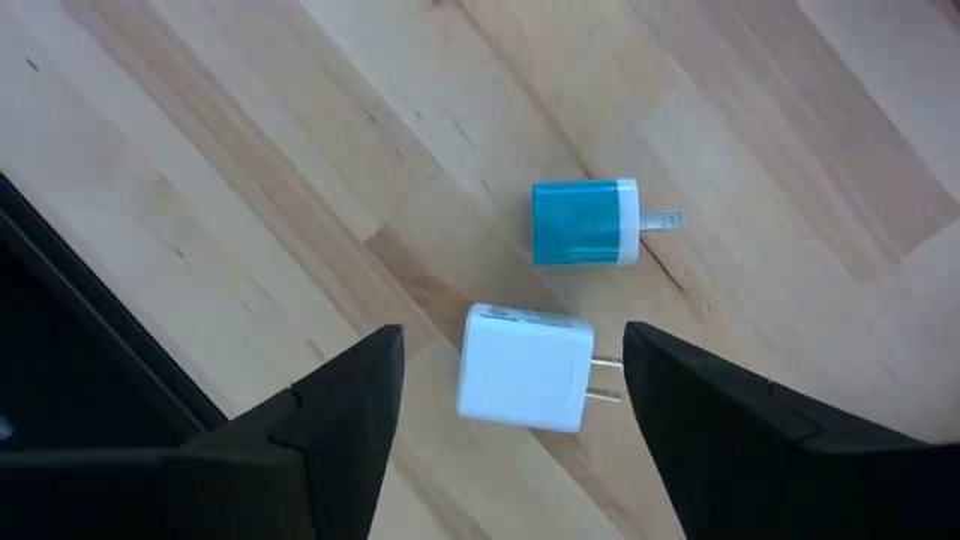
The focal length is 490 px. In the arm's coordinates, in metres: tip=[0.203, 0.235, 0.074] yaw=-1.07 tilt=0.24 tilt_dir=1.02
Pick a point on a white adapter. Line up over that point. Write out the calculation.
White adapter: at (528, 347)
Spot straight below the gripper: (530, 280)
Offset right in the picture ≈ 0.000 m
Offset up in the picture ≈ -0.018 m
Picture right, in the arm's axes = (cos(yaw), sin(yaw)) = (cos(-1.07), sin(-1.07)) = (0.480, -0.877)
Picture up, in the arm's axes = (-sin(yaw), cos(yaw)) = (0.877, 0.480)
Move = offset right × picture right + offset up × picture up = 0.000 × (0.480, -0.877) + (-0.018) × (0.877, 0.480) = (-0.016, -0.009) m
New position = tip + move = (0.203, 0.235) + (-0.016, -0.009) = (0.187, 0.226) m
Distance to move = √((-0.016)² + (-0.009)²) = 0.018 m
Lined up to begin with (within 0.02 m)? 0.018 < 0.02, so yes
